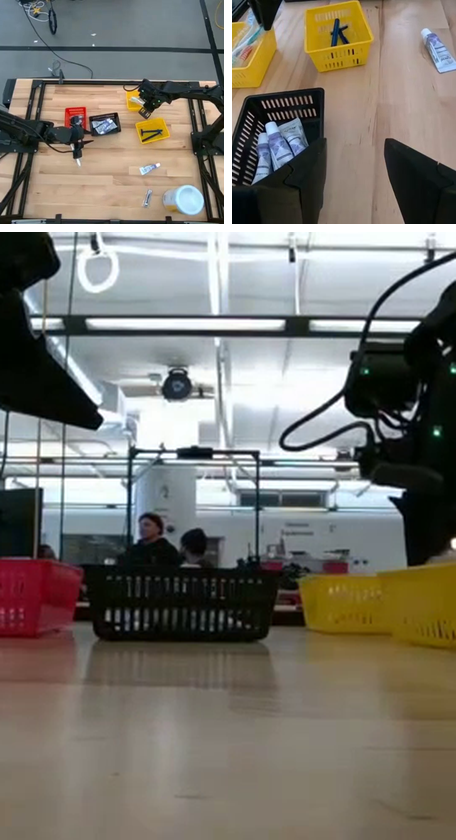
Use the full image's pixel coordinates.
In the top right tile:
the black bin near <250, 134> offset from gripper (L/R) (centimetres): left 12.9
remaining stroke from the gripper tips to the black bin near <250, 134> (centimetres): 14.7
